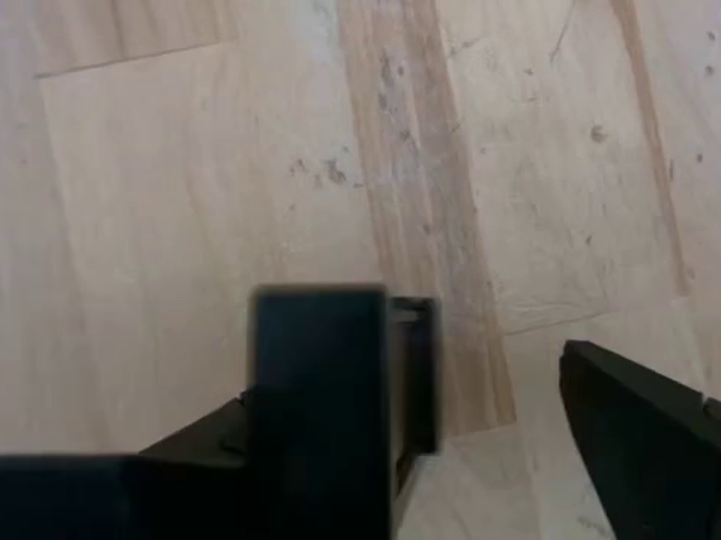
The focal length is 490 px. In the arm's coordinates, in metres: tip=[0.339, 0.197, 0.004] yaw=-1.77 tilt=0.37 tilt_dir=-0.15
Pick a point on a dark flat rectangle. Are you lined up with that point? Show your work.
Dark flat rectangle: at (322, 392)
Going straight down, the gripper lands at: (448, 350)
Gap right in the image: about -0.018 m
Gap up in the image: about 0.005 m (measured parallel to the ground, though from here the point appears below the landing spot)
Image right, in the arm's axes = (cos(yaw), sin(yaw)) = (cos(-1.77), sin(-1.77)) = (-0.198, -0.980)
Image up, in the arm's axes = (-sin(yaw), cos(yaw)) = (0.980, -0.198)
Move = gap right * image right + gap up * image up = -0.018 * (-0.198, -0.980) + 0.005 * (0.980, -0.198) = (0.008, 0.017) m
Goal = tip + move = (0.339, 0.197) + (0.008, 0.017) = (0.347, 0.214) m
Distance to move = sqrt(0.008^2 + 0.017^2) = 0.019 m
Lined up (within 0.02 m)? 0.019 < 0.02, so yes
